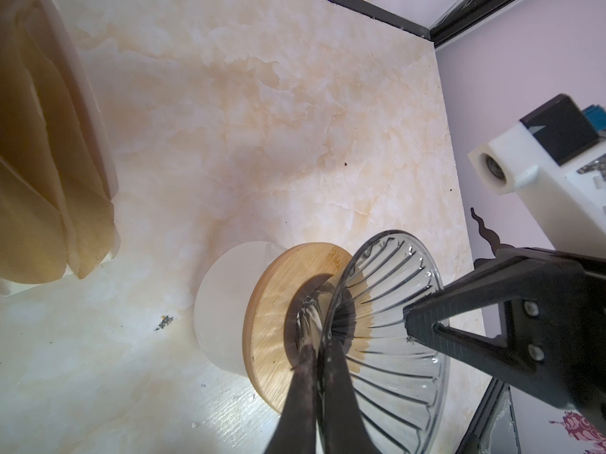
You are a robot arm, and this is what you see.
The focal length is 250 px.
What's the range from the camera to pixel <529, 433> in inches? About 24.1 inches
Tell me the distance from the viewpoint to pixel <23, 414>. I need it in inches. About 6.3 inches
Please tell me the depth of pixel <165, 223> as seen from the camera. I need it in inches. About 8.1 inches
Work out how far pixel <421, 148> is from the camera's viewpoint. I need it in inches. About 17.4 inches
